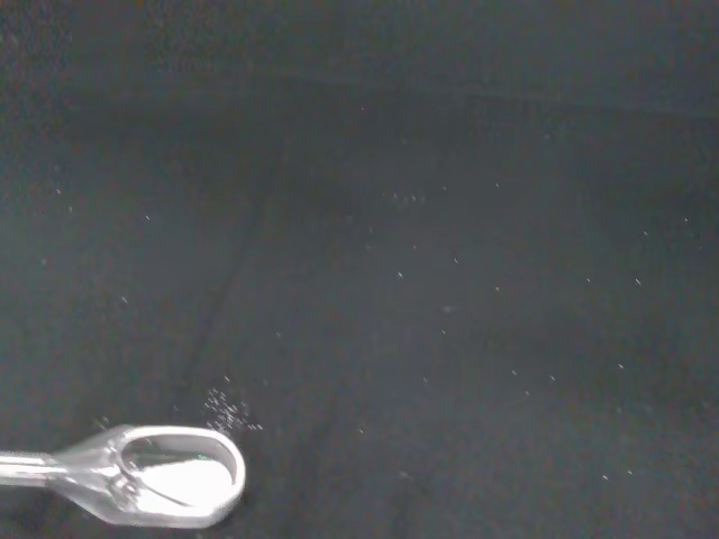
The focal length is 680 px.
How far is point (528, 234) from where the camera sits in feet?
1.353

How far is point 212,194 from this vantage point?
1.393ft

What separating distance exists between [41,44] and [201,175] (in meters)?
0.239

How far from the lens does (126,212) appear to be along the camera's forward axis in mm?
407

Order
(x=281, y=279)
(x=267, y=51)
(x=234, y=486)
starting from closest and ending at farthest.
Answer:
(x=234, y=486) → (x=281, y=279) → (x=267, y=51)

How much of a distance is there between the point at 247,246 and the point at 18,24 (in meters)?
0.367

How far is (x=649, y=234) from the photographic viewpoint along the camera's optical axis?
41.9 cm

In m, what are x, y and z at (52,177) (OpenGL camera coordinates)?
(-0.192, 0.057, -0.428)

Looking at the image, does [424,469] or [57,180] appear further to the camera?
[57,180]

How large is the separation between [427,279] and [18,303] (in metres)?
0.210

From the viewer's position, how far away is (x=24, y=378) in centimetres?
31.2

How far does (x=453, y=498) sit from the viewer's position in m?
0.279

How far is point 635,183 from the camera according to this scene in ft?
1.510

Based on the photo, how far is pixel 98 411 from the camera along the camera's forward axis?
301 mm

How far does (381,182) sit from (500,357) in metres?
0.157

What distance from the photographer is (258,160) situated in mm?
456

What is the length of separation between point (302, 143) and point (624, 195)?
216 mm

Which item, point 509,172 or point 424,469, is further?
point 509,172

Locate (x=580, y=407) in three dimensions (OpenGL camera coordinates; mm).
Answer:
(100, -63, -317)

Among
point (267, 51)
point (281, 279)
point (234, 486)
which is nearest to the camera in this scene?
point (234, 486)

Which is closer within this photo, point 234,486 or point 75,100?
point 234,486

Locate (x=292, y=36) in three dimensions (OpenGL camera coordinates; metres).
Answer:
(-0.060, 0.202, -0.593)

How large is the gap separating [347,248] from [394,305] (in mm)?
52
